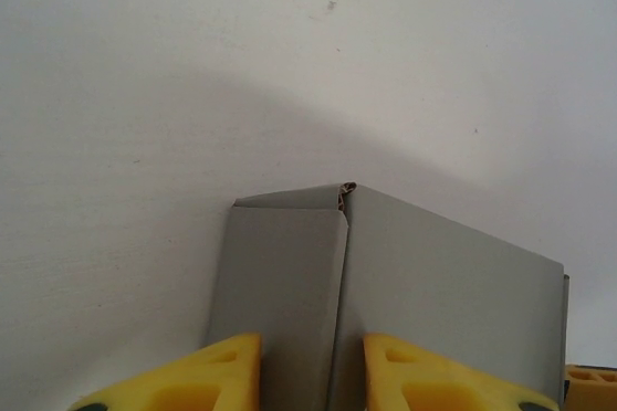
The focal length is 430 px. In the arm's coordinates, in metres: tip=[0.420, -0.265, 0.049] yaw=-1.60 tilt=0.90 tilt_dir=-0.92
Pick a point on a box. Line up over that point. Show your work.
Box: at (445, 283)
Where the gripper would land: (228, 326)
Error right in the image ≈ 0.035 m
Error up in the image ≈ 0.013 m
Image right, in the arm's axes = (cos(yaw), sin(yaw)) = (cos(-1.60), sin(-1.60)) = (-0.029, -1.000)
Image up, in the arm's axes = (-sin(yaw), cos(yaw)) = (1.000, -0.029)
Move = error right · image right + error up · image up = 0.035 · (-0.029, -1.000) + 0.013 · (1.000, -0.029) = (0.012, -0.035) m
Goal = tip + move = (0.420, -0.265) + (0.012, -0.035) = (0.432, -0.300) m
Length of the move = √(0.012² + (-0.035)²) = 0.037 m
Lined up before the move (within 0.02 m)? 0.037 ≥ 0.02, so no
